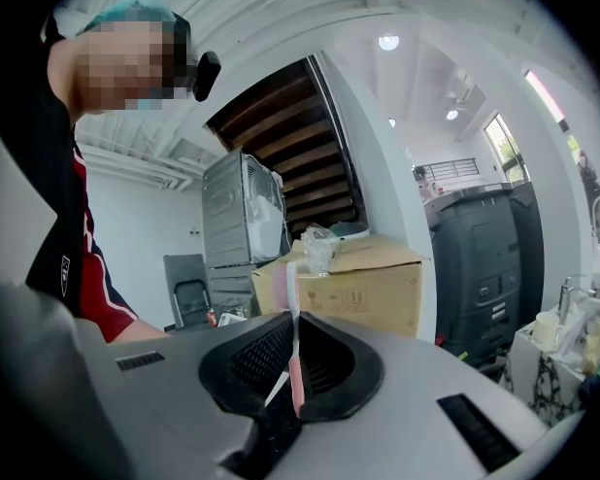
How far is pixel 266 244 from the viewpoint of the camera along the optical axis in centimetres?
95.4

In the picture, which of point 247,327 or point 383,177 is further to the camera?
point 383,177

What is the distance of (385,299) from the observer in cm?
31.1

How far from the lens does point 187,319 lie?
1.64 metres

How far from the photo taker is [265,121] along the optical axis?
134.0cm

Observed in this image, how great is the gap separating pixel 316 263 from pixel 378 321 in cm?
26.6

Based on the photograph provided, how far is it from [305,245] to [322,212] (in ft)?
5.95

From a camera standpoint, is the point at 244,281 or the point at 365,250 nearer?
the point at 365,250

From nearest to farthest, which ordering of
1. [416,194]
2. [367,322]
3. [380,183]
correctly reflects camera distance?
1. [367,322]
2. [416,194]
3. [380,183]

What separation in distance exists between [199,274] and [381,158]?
2.60 meters

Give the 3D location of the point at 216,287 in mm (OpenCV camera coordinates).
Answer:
(-620, 353, 988)

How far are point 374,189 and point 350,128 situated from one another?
29.82 inches

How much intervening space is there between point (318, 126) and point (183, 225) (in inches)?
96.89

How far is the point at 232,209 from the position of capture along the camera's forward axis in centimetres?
92.1

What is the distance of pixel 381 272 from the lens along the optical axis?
0.31m

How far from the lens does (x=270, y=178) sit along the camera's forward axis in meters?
1.20

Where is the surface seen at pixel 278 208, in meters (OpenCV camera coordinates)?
(-0.181, -0.261, 1.189)

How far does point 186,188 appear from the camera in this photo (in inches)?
84.99

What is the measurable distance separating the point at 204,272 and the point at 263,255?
1803mm

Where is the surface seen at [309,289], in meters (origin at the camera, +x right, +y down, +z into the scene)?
(0.025, 0.136, 0.393)

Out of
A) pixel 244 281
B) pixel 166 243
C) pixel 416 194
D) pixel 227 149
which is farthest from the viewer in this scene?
pixel 166 243

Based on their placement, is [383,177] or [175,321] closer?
[383,177]

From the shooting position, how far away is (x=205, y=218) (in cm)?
104.3
